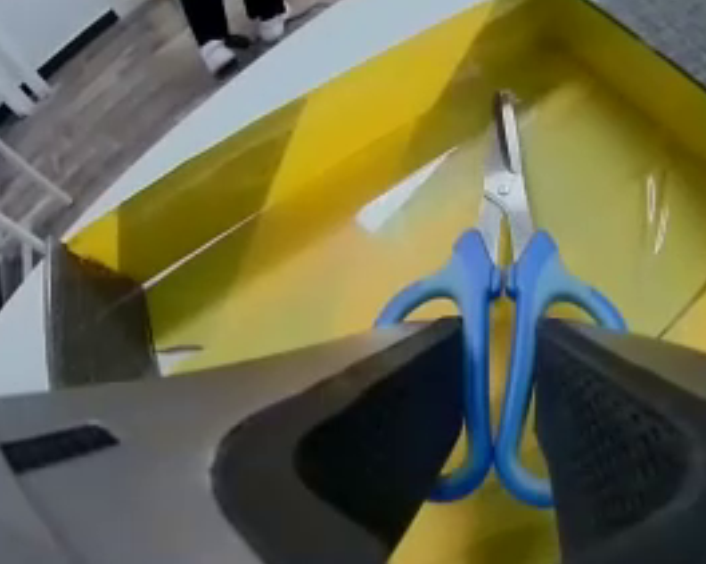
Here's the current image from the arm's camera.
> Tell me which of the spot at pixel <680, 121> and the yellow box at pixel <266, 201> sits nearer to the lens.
It looks like the spot at pixel <680, 121> is nearer.
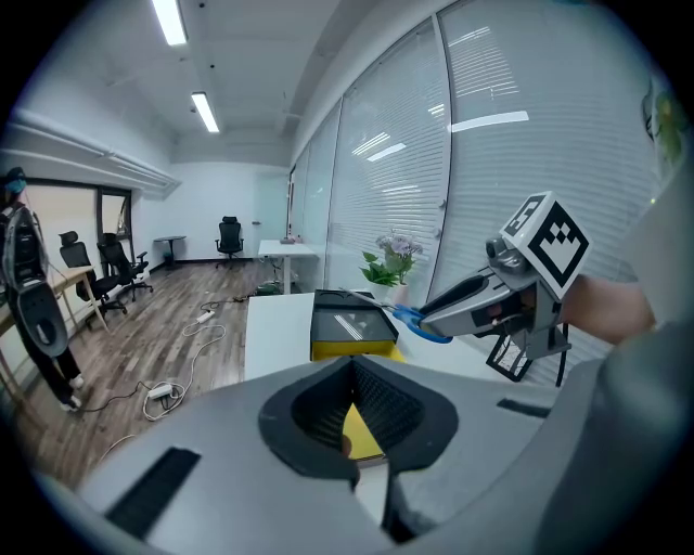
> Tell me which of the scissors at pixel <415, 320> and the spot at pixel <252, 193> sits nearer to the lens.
It looks like the scissors at pixel <415, 320> is nearer.
